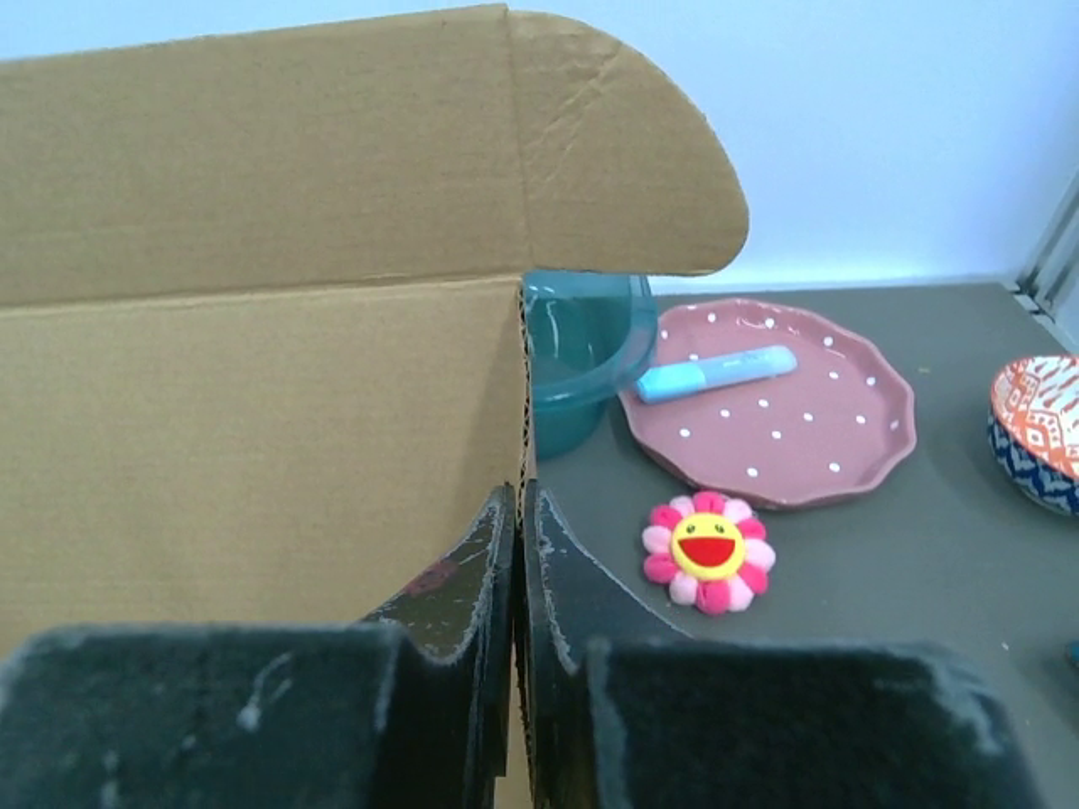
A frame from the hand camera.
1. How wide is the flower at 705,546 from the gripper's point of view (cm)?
7 centimeters
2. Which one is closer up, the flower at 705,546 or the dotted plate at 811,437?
the flower
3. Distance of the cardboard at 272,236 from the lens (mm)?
163 millimeters
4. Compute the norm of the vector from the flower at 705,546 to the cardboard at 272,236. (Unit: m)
0.28 meters
